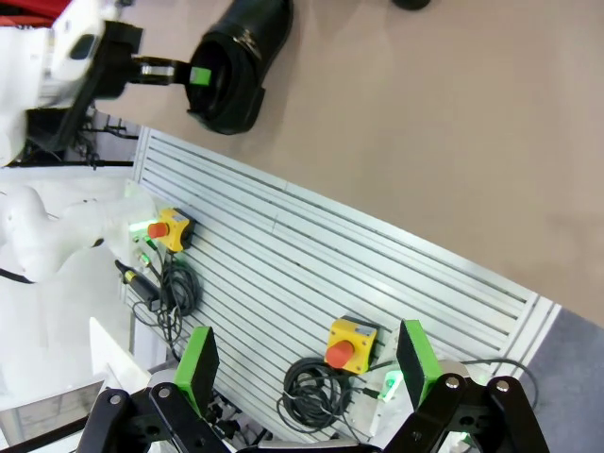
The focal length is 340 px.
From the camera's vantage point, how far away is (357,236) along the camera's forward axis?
586 millimetres

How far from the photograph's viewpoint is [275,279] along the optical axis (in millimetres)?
689

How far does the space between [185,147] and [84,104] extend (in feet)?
1.650

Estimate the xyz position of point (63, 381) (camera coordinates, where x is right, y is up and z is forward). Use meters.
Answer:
(-1.285, -0.801, 1.413)

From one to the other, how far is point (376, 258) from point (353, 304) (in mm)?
98

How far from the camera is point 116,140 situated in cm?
229.5

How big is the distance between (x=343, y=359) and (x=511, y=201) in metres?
0.341

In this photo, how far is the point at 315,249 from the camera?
63.1 cm

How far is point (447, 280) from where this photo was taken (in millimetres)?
511

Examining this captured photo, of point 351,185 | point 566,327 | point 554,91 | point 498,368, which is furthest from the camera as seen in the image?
point 566,327

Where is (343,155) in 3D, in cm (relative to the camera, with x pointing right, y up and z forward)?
(5.5, 10.2, 43.4)

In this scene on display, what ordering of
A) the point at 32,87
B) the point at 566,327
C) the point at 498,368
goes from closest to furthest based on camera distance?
the point at 32,87 < the point at 498,368 < the point at 566,327

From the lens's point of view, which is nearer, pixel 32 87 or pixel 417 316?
pixel 32 87

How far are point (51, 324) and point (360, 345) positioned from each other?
154.7 centimetres

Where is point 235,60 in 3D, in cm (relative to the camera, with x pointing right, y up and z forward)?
(-8.1, 21.4, 38.2)

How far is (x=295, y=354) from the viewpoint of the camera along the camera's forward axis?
687mm

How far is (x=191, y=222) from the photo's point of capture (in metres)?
0.781

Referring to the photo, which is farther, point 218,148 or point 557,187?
point 218,148

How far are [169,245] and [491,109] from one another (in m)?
0.701

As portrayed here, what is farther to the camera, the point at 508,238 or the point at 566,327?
the point at 566,327

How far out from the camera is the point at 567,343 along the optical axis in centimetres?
97.8

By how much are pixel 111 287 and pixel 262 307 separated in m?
1.299

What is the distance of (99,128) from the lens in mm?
2421
